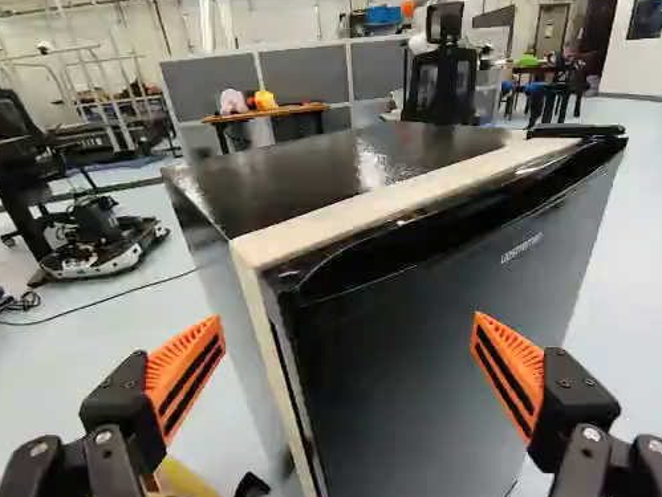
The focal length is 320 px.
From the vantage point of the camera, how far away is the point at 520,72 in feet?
15.94

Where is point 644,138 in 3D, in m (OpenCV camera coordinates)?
(3.450, -1.216, 3.284)

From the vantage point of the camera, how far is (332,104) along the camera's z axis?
2.96 m

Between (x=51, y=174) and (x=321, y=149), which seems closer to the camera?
(x=321, y=149)

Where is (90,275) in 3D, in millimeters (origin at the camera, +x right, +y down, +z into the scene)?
(-1324, 148, 1789)

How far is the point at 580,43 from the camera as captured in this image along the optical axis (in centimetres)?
617.4

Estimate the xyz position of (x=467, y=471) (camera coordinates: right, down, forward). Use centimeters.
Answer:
(19.1, 31.2, 42.5)

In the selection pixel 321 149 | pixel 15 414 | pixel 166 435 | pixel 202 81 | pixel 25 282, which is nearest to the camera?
pixel 166 435

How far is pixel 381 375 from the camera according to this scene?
0.730 feet

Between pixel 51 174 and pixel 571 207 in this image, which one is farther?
pixel 51 174

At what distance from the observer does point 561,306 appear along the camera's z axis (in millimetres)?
420

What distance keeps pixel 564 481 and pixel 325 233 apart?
0.507ft

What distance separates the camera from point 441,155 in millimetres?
350

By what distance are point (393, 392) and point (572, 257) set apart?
301 millimetres

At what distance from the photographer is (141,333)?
1.36 metres

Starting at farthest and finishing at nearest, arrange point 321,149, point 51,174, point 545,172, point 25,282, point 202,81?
point 202,81 → point 51,174 → point 25,282 → point 321,149 → point 545,172

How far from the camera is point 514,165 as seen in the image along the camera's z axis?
29.3 centimetres

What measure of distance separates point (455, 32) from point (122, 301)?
2146 millimetres

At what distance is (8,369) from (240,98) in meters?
2.11

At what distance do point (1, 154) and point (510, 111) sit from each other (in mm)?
5707

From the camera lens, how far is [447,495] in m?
0.41

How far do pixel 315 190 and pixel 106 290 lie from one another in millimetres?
1851

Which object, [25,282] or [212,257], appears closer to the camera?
[212,257]
